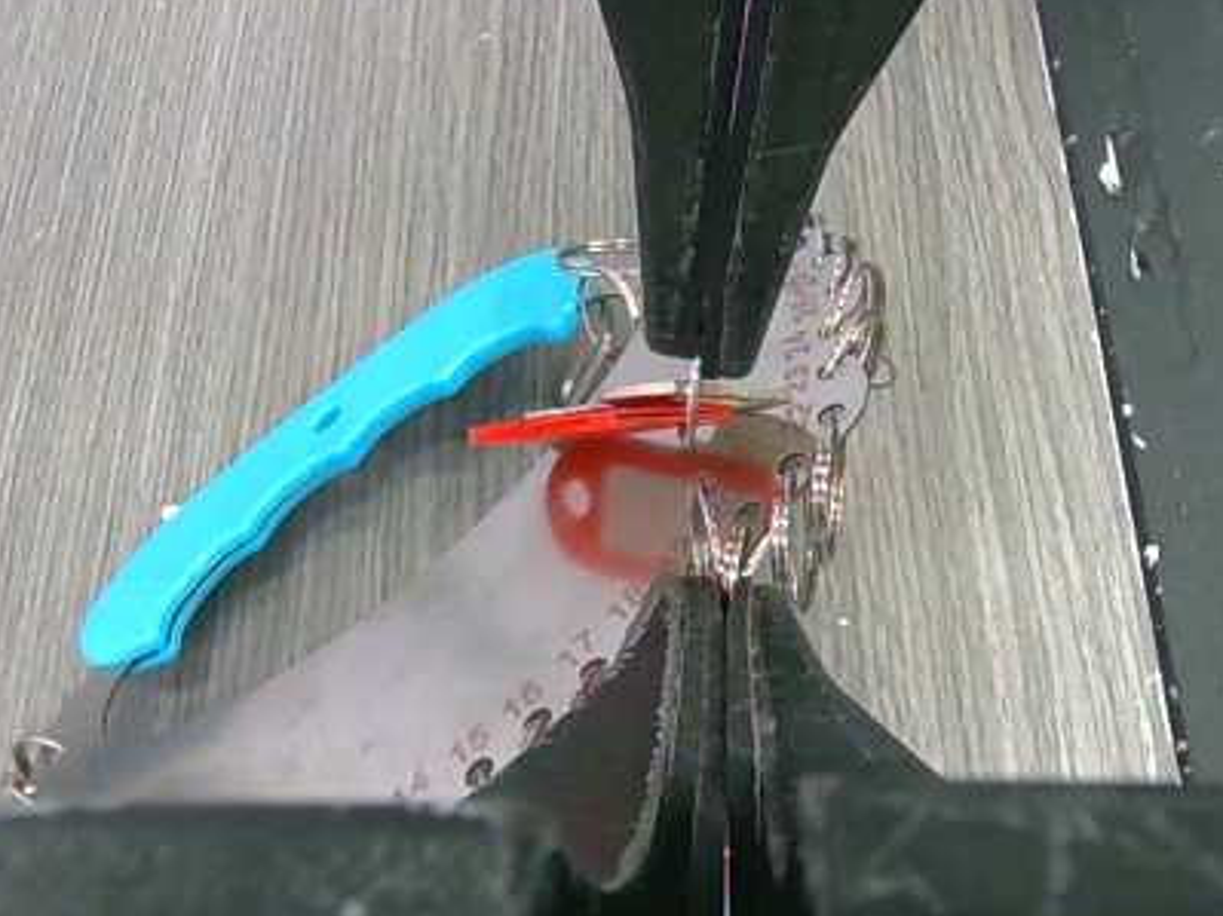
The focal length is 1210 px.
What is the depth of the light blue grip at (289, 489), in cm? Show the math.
True size ≈ 11.4 cm
Edges: (83, 656), (560, 271)
Size in the image = √((560 − 83)² + (656 − 271)²) = 613 px
Depth = focal length × true size / size in the image = 1210 × 11.4 / 613 = 22.5 cm
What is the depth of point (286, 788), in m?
0.17
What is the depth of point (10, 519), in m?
0.24
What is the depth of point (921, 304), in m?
0.26
